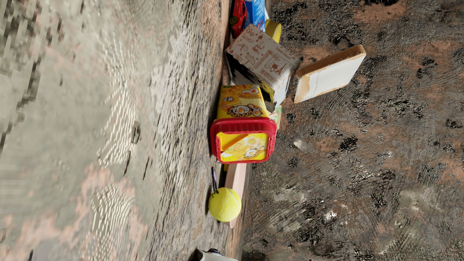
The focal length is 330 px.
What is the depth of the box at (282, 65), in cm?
68.4
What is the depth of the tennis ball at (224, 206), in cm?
64.6
